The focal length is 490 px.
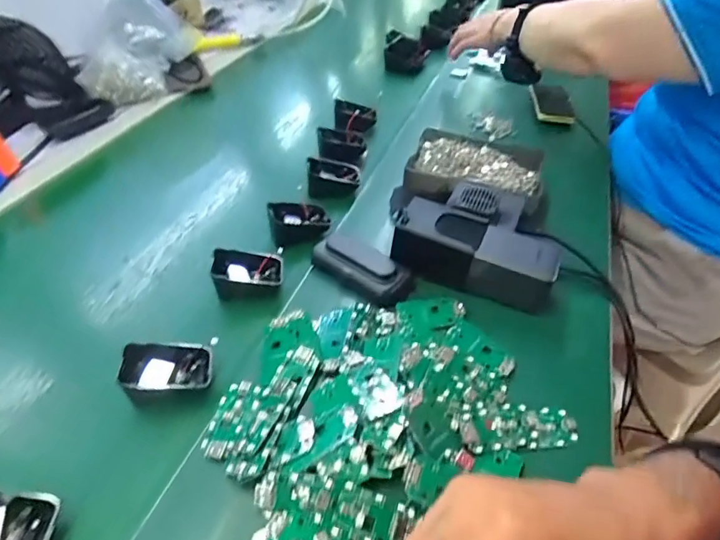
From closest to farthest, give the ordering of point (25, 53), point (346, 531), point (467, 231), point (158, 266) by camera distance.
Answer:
1. point (346, 531)
2. point (467, 231)
3. point (158, 266)
4. point (25, 53)

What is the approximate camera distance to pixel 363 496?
32.4cm

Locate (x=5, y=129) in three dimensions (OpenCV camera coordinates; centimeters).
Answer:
(-60.1, -23.8, 82.1)

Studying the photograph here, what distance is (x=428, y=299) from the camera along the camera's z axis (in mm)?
468

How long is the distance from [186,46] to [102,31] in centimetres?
13.9

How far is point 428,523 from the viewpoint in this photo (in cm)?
21.0

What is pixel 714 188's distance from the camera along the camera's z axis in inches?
25.00

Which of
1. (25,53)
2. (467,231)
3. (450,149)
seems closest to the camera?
(467,231)

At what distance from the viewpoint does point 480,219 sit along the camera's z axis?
49.0 cm

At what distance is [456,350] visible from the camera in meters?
0.416

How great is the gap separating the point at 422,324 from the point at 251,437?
0.600 feet

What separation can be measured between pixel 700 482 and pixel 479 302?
0.247 metres

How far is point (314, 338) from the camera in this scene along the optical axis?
42.8cm

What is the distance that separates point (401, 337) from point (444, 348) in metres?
0.040

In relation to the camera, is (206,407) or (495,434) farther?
(206,407)

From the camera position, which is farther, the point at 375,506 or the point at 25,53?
the point at 25,53

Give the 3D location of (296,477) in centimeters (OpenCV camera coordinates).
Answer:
(-4.3, 14.0, 32.6)

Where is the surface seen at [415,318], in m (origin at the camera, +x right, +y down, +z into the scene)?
(0.052, 0.046, 0.453)

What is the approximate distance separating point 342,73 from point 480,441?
1.561 m

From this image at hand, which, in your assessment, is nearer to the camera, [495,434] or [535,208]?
[495,434]

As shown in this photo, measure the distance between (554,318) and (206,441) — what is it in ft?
1.105

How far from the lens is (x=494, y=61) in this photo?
0.929 meters

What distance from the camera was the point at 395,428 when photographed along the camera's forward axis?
34.6 cm
